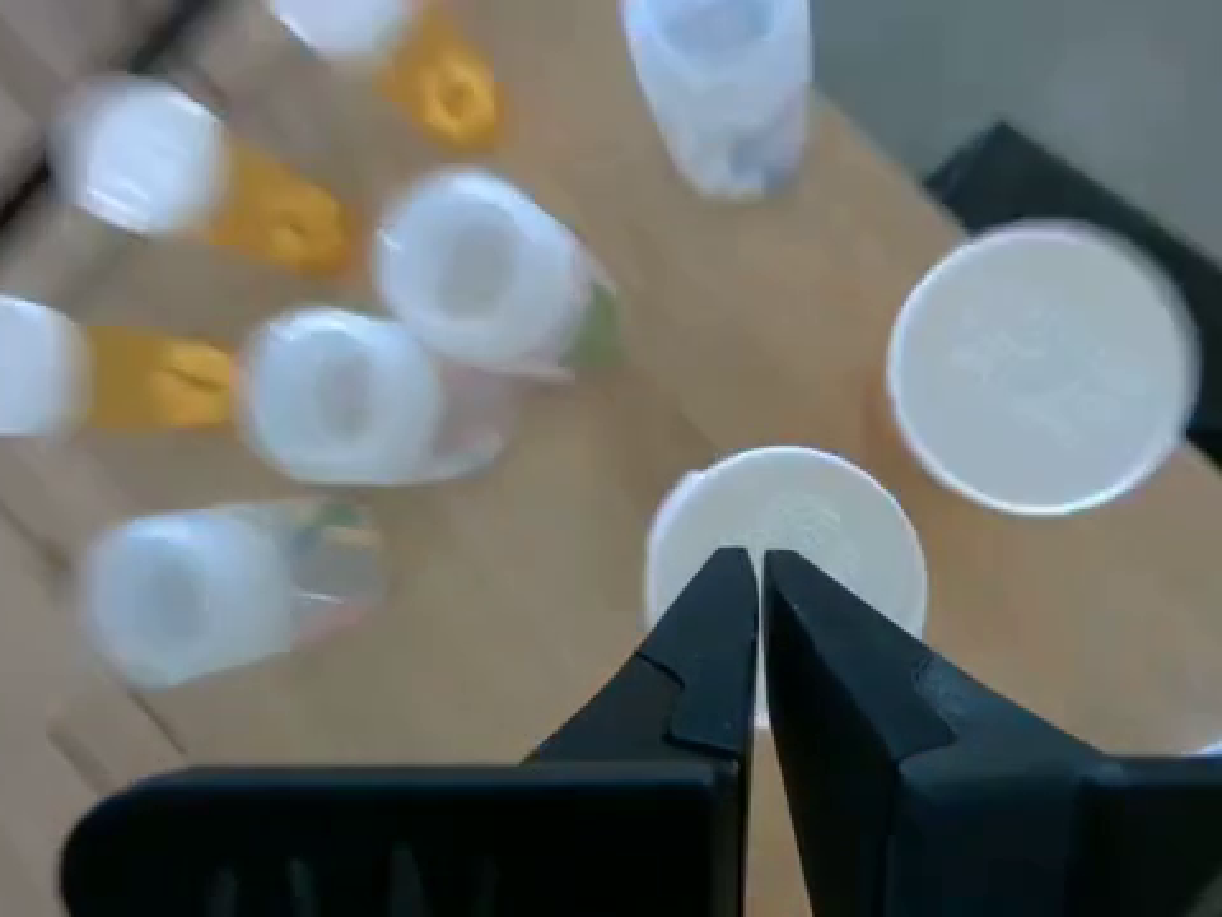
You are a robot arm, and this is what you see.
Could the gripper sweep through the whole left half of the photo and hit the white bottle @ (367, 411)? yes
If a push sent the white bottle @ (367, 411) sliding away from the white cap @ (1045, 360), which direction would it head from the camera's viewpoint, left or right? left
